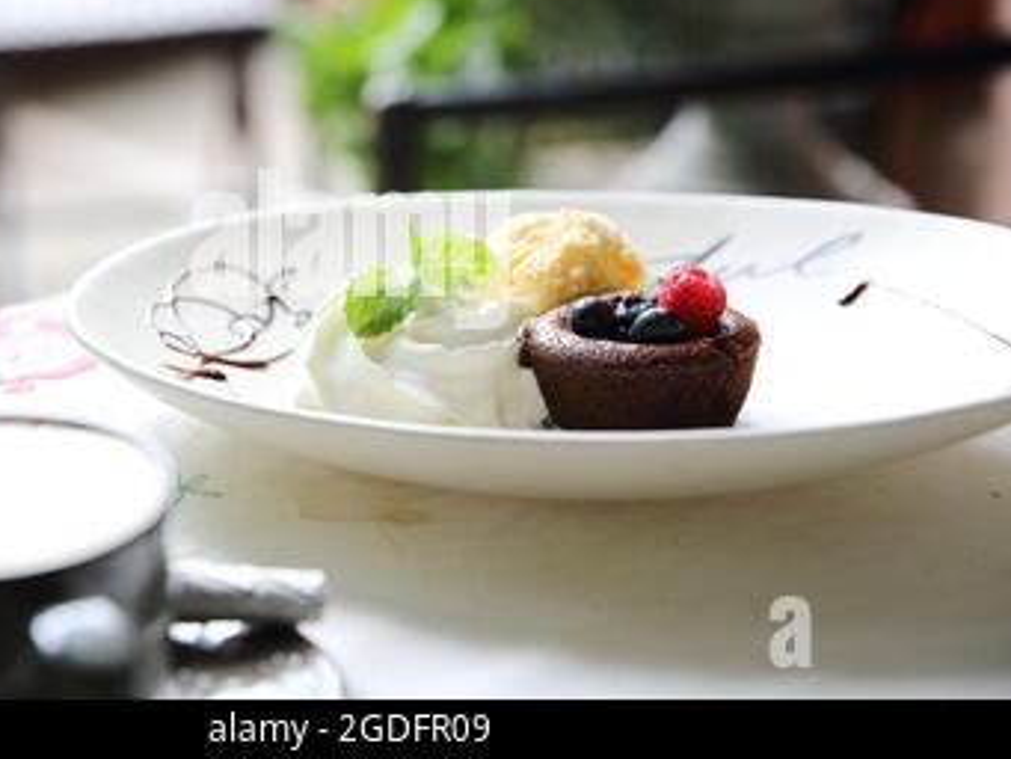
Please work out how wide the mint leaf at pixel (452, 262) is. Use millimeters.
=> about 22 millimeters
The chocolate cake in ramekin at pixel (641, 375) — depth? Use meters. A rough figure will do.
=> about 0.72 meters
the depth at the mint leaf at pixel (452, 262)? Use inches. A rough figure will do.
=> about 30 inches
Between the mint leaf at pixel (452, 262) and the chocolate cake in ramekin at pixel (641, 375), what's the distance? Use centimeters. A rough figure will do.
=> about 7 centimeters
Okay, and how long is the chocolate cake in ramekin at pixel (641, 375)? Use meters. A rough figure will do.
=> about 0.06 meters
